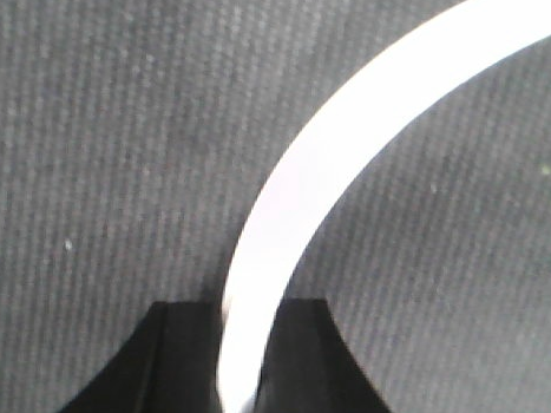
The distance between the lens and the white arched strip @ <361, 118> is 0.100 m.
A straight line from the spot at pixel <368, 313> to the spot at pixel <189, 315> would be 0.038 m long.
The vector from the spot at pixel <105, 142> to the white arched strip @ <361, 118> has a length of 0.048 m.
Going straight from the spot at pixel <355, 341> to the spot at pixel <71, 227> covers 0.063 m.
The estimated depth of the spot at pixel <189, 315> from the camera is 0.103 m.
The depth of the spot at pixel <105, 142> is 0.109 m.
